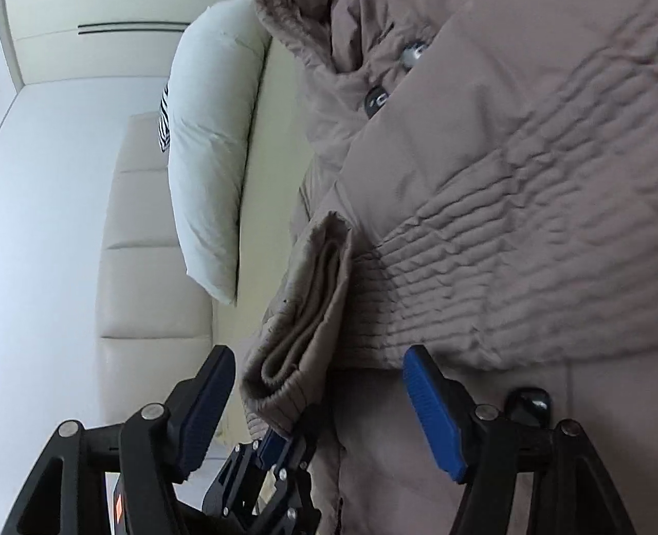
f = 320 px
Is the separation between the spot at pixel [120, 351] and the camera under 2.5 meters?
yep
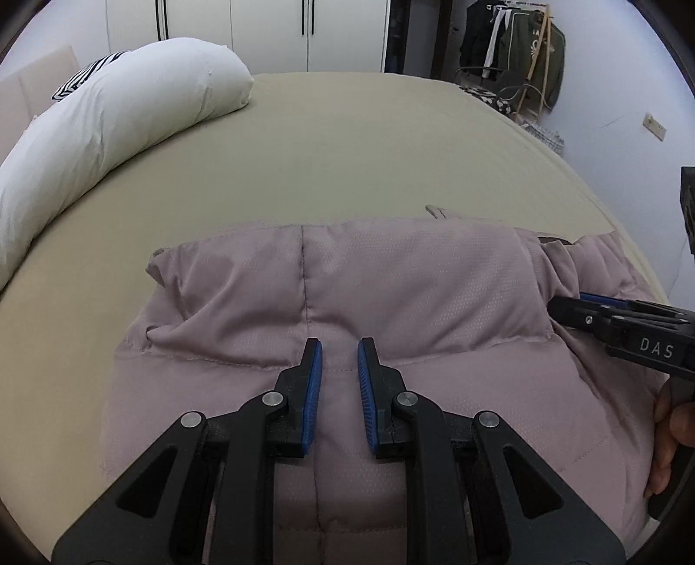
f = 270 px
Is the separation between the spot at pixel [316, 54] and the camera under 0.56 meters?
nope
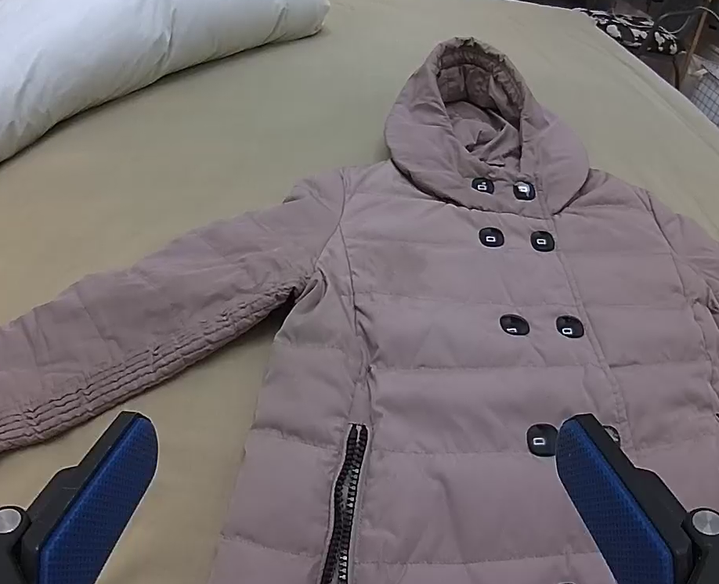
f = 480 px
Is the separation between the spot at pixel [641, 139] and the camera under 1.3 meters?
yep
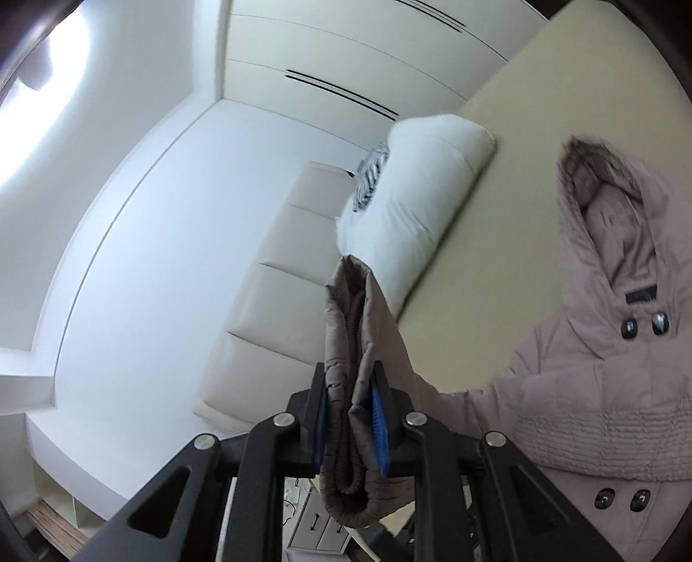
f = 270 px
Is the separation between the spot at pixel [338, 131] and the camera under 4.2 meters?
yep
